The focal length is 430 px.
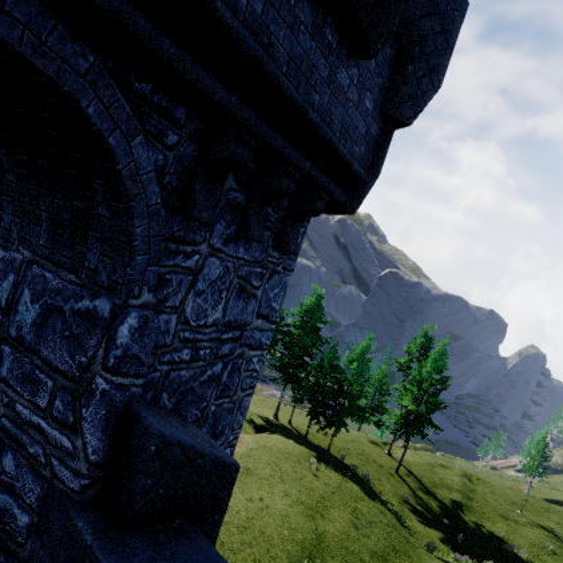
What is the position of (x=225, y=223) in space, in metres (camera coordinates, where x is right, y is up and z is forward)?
(-0.61, 0.59, 4.42)

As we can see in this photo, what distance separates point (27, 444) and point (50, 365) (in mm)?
803

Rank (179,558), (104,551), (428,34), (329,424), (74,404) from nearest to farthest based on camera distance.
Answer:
(104,551) → (179,558) → (74,404) → (428,34) → (329,424)

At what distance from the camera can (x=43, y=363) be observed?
12.3 ft

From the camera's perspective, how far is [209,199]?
12.6ft

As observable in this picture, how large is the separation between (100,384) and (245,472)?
25.9 m

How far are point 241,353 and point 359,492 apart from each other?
27310 mm

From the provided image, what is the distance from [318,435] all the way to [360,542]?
19052mm

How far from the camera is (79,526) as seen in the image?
3.24 metres

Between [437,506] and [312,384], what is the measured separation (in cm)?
1478

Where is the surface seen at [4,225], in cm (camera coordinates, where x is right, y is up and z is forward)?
(-285, 57, 413)

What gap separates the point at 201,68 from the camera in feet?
9.50

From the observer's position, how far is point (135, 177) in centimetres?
308

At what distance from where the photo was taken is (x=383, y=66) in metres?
5.54

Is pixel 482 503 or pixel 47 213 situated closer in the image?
pixel 47 213

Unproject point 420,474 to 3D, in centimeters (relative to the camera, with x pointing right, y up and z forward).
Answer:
(1294, -1843, 4202)

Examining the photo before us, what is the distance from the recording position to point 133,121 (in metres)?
2.91

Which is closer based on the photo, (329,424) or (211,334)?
(211,334)

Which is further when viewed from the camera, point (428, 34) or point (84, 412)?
point (428, 34)

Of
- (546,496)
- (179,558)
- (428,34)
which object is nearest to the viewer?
(179,558)

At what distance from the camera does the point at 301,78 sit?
3922 millimetres

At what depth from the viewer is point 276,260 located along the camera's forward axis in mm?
5711

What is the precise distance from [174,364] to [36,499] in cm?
172
